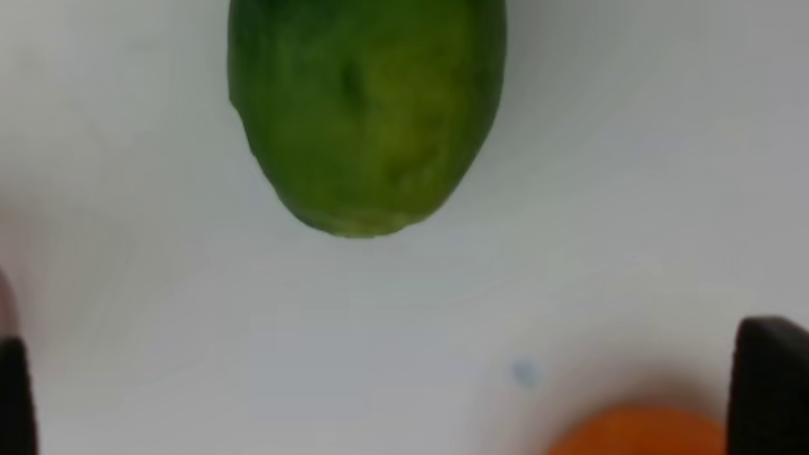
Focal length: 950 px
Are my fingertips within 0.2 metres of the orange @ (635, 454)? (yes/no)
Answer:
yes
